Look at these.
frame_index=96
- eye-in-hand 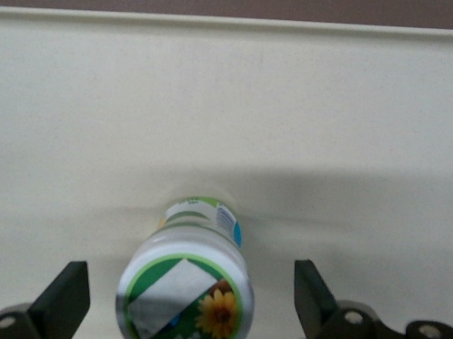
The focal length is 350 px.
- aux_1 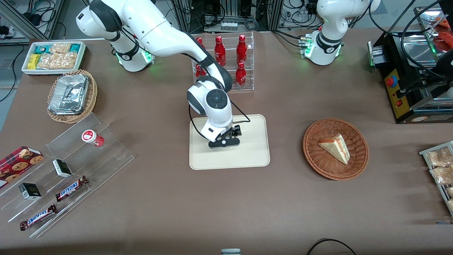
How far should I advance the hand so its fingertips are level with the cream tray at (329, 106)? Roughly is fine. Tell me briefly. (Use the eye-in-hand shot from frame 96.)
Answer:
65 millimetres more.
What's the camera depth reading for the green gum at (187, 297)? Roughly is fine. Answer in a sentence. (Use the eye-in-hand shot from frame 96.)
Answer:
It's roughly 132 millimetres from the lens.
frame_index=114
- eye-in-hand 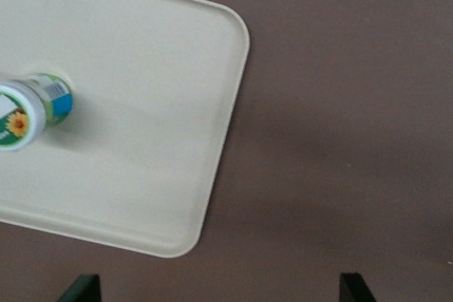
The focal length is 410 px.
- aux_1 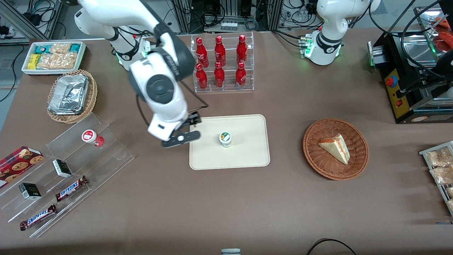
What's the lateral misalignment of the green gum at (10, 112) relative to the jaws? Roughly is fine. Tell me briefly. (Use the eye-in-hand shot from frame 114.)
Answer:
Roughly 175 millimetres to the left.
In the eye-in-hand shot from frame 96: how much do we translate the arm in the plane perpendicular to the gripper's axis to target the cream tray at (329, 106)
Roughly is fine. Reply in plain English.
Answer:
Needs 78 millimetres to the right and 68 millimetres up to point at the cream tray at (329, 106).
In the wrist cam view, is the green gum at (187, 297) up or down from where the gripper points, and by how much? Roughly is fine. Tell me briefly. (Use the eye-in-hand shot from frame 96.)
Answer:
Looks like 2 millimetres down.
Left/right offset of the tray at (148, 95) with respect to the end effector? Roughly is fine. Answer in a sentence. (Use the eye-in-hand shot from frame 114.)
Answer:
I'd say 90 millimetres to the left.
